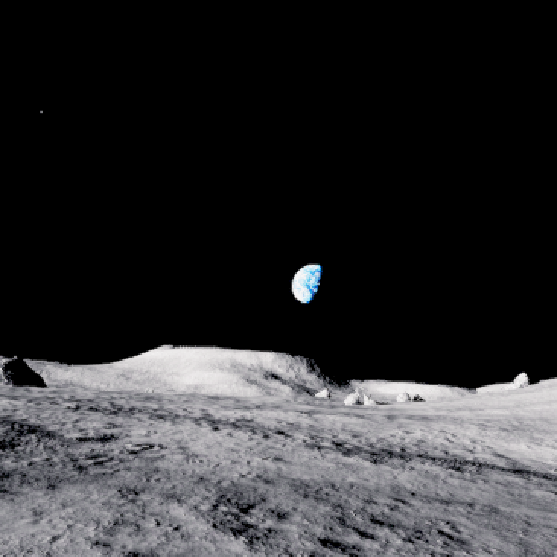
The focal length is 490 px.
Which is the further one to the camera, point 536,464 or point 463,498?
point 536,464

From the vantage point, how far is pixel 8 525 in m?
9.43

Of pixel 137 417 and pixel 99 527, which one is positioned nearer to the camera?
pixel 99 527

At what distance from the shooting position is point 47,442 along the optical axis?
842 inches

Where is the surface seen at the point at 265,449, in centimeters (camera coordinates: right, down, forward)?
(-57, 850, 2297)

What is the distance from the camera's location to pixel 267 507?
11.5 meters

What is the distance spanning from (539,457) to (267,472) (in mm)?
18040

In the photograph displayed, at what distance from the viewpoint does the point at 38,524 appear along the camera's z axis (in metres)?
9.58

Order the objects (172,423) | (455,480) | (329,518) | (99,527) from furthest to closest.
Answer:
(172,423)
(455,480)
(329,518)
(99,527)

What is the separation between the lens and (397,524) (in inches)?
409

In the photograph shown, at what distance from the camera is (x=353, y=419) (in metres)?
47.2

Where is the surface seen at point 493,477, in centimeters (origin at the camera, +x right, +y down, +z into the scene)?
(897, 837, 1816)

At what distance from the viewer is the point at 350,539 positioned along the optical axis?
29.9ft

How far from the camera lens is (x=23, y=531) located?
9.09 metres

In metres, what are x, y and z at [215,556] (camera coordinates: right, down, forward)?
(-1.08, 4.84, 7.99)

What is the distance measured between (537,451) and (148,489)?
2484 cm

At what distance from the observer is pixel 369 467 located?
1889 cm

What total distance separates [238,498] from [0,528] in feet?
17.2

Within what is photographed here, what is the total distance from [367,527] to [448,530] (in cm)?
191

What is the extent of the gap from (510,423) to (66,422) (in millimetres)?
36799

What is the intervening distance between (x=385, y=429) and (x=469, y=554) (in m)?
30.6

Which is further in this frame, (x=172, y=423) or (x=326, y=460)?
(x=172, y=423)

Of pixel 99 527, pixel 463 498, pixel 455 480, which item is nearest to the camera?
pixel 99 527
